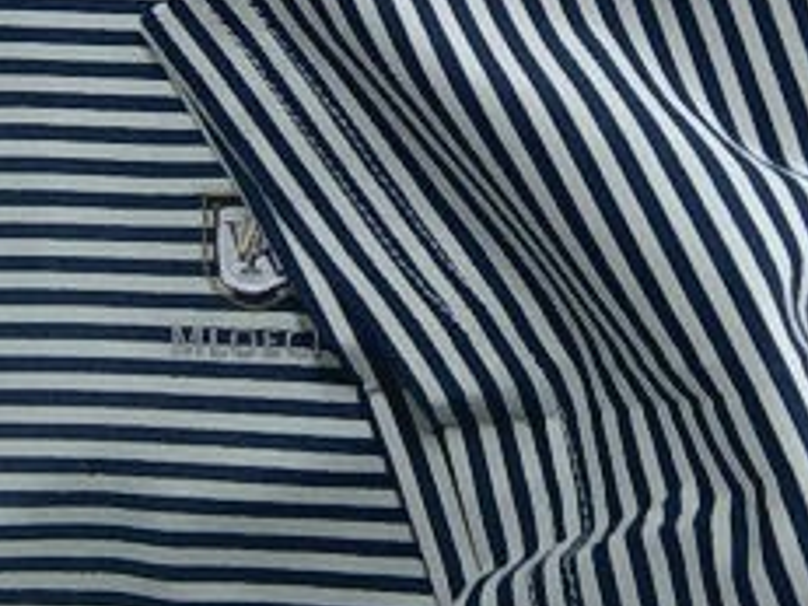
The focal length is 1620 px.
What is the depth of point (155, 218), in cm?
30.5
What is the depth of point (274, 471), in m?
0.294
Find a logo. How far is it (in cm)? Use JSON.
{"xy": [243, 271], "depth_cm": 30.2}
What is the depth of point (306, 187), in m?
0.300
